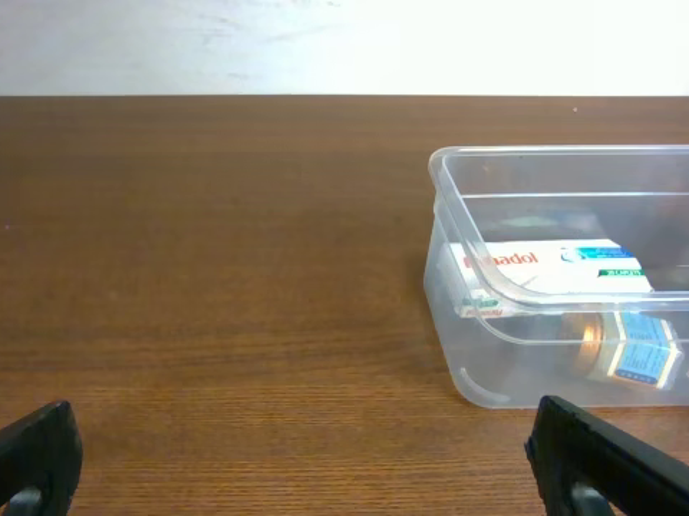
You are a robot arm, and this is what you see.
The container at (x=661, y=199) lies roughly 32.9 centimeters from the fingertips.
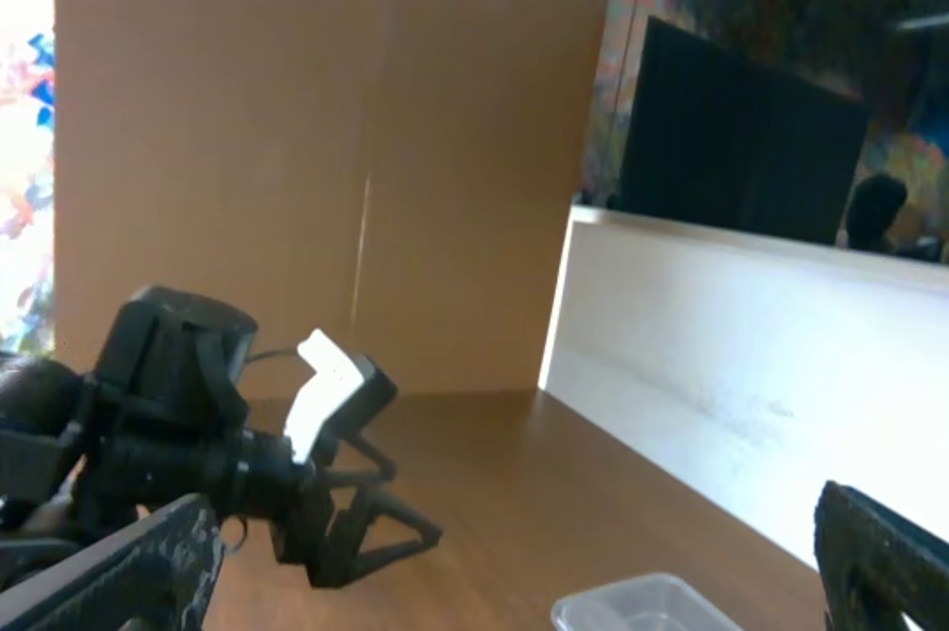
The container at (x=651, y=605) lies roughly 44.2 centimeters from the fingertips.
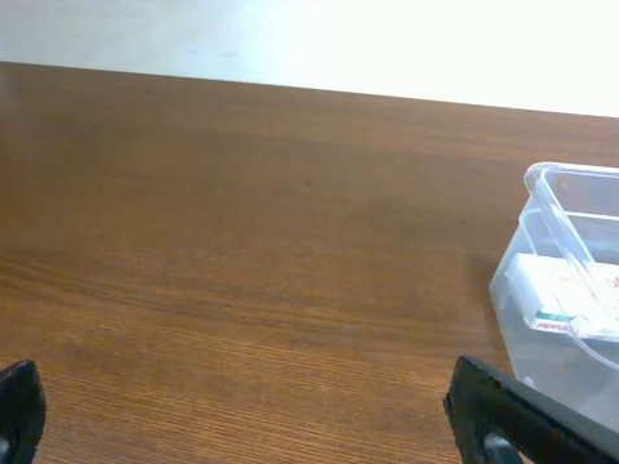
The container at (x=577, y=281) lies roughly 18.2 centimeters from the fingertips.
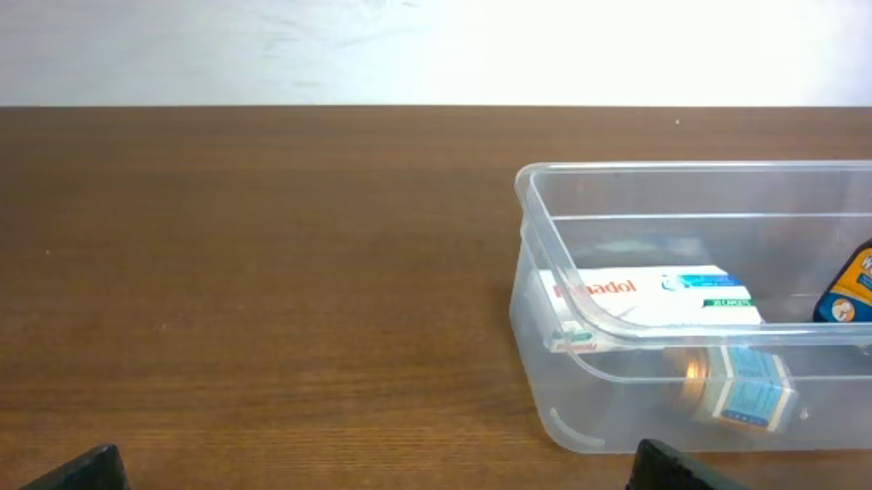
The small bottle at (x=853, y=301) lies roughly 33.1 centimeters from the fingertips.
